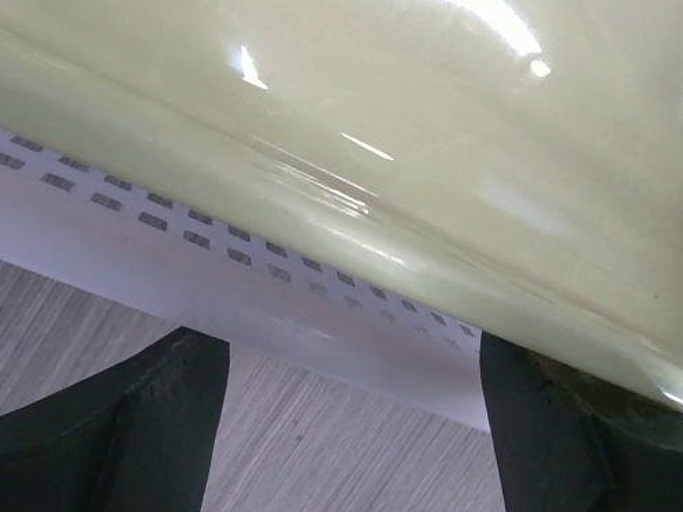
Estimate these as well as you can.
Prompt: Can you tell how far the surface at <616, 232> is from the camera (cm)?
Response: 26.4 cm, roughly.

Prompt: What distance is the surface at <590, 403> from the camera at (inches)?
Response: About 3.3 in from the camera.

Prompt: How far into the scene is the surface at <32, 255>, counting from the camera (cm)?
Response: Close to 12.4 cm.

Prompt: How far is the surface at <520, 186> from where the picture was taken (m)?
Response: It's 0.241 m away.

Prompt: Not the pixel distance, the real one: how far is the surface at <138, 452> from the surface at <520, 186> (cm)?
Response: roughly 19.2 cm

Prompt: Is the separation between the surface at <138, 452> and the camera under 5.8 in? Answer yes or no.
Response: Yes.

